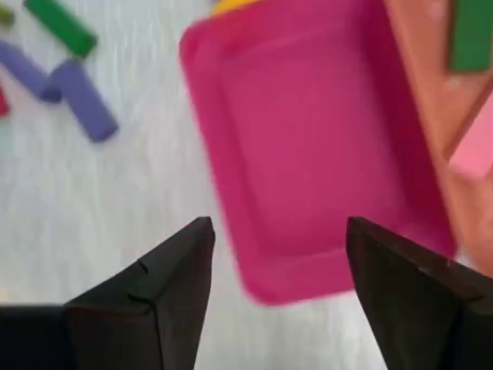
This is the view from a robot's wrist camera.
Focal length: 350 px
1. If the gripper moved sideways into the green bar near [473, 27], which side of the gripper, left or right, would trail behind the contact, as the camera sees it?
left
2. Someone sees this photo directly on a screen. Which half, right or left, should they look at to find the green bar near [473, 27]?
right
